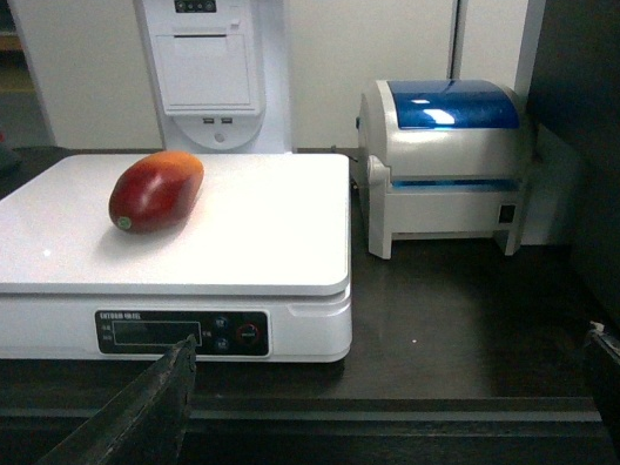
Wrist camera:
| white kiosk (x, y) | (201, 54) |
